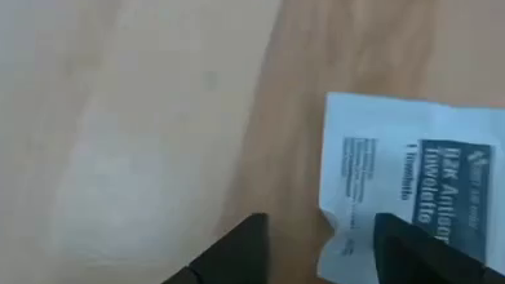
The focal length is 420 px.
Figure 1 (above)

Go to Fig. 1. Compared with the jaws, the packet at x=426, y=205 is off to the right.
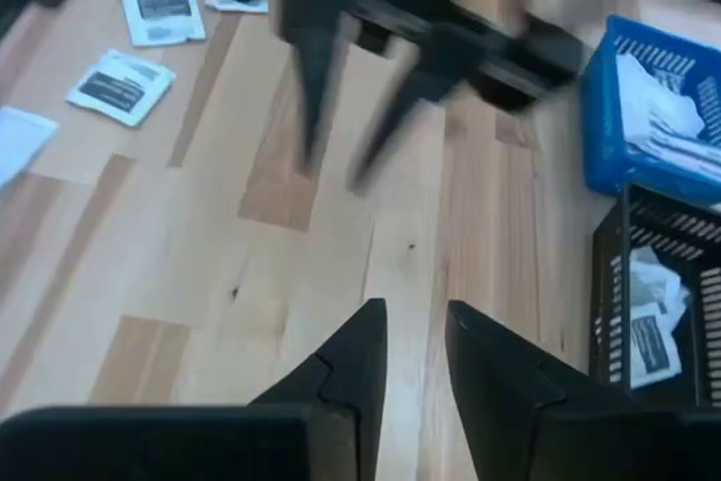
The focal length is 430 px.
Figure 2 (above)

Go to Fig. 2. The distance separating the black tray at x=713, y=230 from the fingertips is 29.4cm.
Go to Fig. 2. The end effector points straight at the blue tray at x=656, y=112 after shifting 21.1cm to the right and 3.2cm up.
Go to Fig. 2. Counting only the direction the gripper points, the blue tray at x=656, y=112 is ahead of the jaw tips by 26.2cm.
